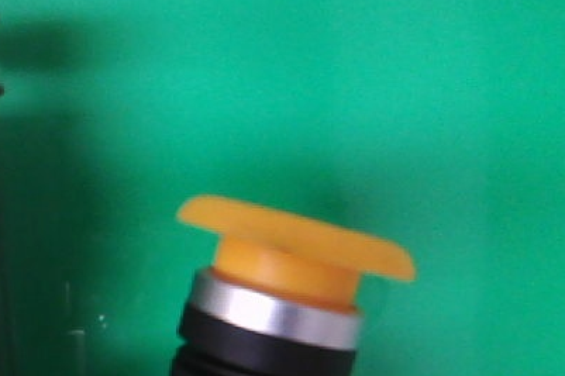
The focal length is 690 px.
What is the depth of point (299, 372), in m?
0.11
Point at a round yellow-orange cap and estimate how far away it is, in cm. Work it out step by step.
Position in the image: (299, 259)
Opposite edges: (282, 296), (304, 217)
Size in the image = √((304 − 282)² + (296 − 217)²) = 82 px
Real size ≈ 1.3 cm
Distance from the camera = focal length × real size / size in the image = 690 × 1.3 / 82 = 10.9 cm
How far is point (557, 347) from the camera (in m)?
0.20
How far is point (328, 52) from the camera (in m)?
0.19
